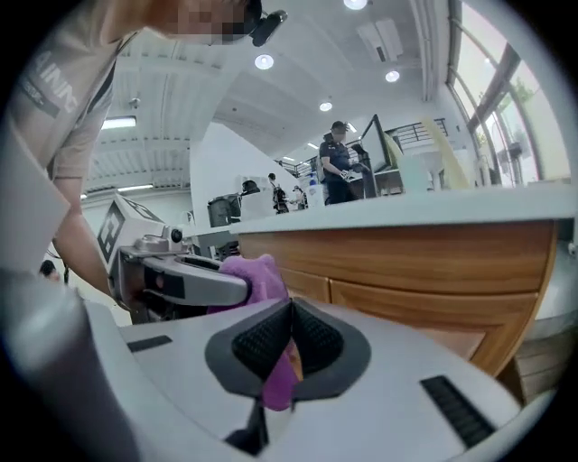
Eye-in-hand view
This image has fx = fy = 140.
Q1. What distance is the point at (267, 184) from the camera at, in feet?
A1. 14 ft or so.

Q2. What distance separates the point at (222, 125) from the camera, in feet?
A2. Close to 11 ft.

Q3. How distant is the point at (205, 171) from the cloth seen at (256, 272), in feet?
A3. Straight line: 12 ft.

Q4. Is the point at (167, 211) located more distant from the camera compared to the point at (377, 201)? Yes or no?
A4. yes

